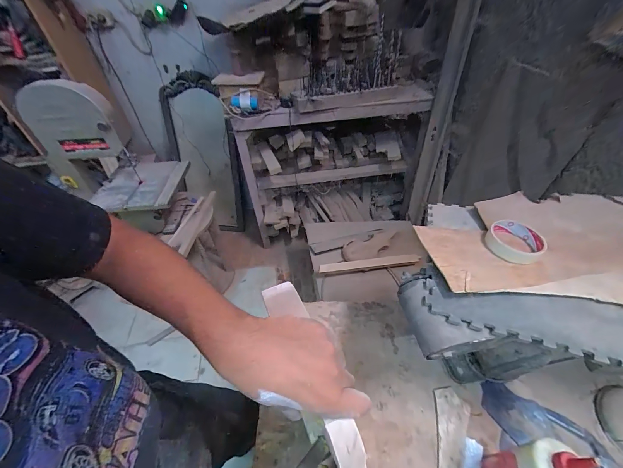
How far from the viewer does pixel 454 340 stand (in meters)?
0.385

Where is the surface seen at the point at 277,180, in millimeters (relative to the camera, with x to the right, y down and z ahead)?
(-191, -299, 1476)

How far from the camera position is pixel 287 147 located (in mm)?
1399

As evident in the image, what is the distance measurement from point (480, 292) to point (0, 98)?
2.021 meters

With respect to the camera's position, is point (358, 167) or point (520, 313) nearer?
point (520, 313)

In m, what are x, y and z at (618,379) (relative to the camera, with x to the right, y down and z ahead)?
(0.631, 0.299, 0.545)

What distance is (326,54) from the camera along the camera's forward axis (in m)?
1.191

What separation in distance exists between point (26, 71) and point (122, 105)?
38.0 cm

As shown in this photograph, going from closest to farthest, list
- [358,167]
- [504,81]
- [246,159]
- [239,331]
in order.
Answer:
[239,331] < [504,81] < [246,159] < [358,167]

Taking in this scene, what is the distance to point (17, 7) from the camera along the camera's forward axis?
3.560 feet

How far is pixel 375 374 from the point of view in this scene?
23.24 inches

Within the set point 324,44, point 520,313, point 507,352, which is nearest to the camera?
point 520,313

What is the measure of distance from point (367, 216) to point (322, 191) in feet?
1.319

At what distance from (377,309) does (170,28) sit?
1582 mm

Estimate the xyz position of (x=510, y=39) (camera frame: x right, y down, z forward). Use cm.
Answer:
(67.1, -65.4, 89.1)

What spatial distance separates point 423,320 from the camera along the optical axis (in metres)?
0.416

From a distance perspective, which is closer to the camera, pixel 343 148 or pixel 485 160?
pixel 485 160

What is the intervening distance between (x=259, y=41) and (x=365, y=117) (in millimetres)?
538

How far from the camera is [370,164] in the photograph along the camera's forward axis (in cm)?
149.9

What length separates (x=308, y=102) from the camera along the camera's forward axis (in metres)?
1.160

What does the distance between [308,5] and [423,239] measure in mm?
987

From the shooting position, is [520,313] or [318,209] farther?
[318,209]

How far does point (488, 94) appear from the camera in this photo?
1.052 metres
